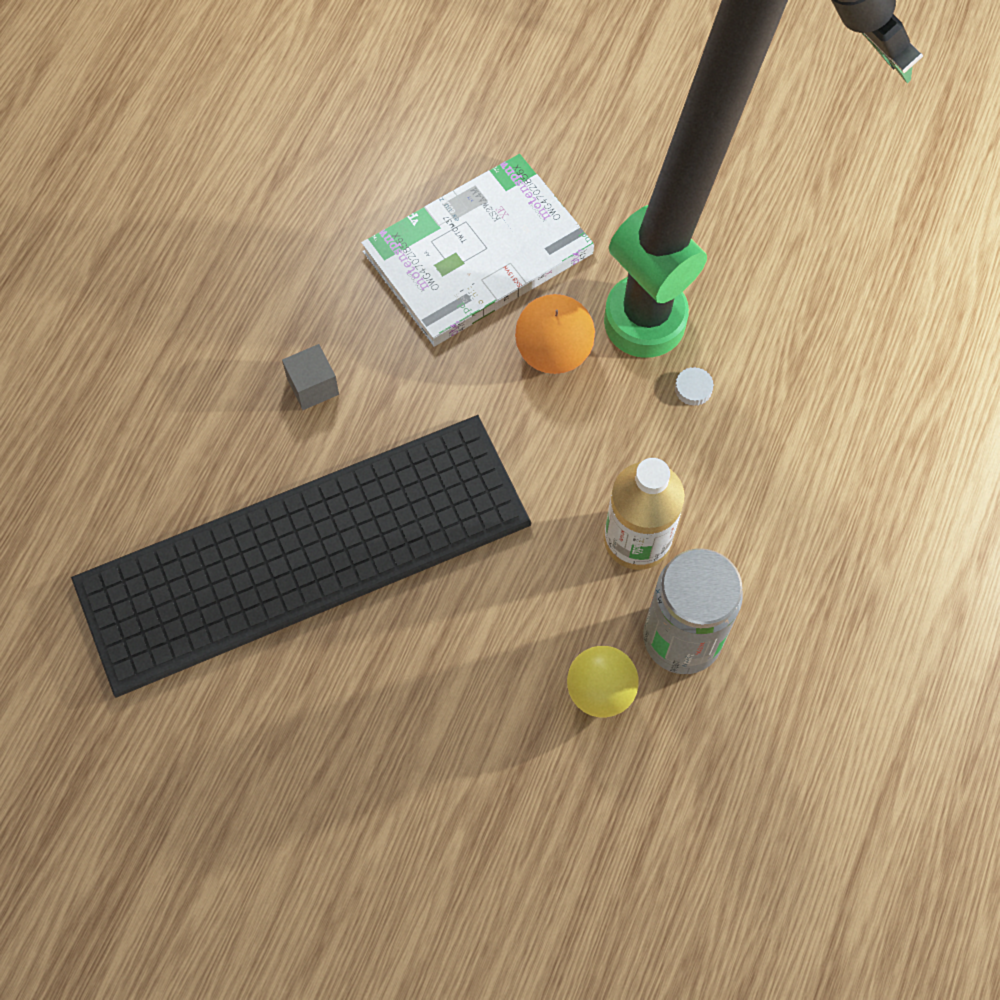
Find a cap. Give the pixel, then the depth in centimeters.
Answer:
(694, 386), 158.7 centimeters

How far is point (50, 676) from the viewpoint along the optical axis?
1.473 m

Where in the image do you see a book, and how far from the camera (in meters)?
(477,249), 1.642 meters

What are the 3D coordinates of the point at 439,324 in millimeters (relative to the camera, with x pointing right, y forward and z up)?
(-63, 1606, 183)

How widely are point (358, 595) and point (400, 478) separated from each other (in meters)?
0.127

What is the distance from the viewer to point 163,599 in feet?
4.876

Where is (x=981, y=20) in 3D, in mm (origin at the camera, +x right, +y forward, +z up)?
(560, 1791, 557)

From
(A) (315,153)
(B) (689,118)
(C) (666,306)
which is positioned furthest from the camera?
(A) (315,153)

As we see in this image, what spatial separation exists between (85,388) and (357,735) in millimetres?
470

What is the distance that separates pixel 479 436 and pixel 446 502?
80 mm

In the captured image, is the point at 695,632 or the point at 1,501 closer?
the point at 695,632

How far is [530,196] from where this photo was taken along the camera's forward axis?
166.9 cm

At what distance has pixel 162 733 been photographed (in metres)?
1.452

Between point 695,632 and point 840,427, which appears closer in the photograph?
point 695,632

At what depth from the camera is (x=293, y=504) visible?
1.526 metres

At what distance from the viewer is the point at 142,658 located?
1.463 metres

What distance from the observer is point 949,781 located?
1.440 m

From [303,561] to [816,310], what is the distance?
23.79 inches

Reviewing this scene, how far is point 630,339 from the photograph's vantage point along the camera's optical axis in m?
1.585
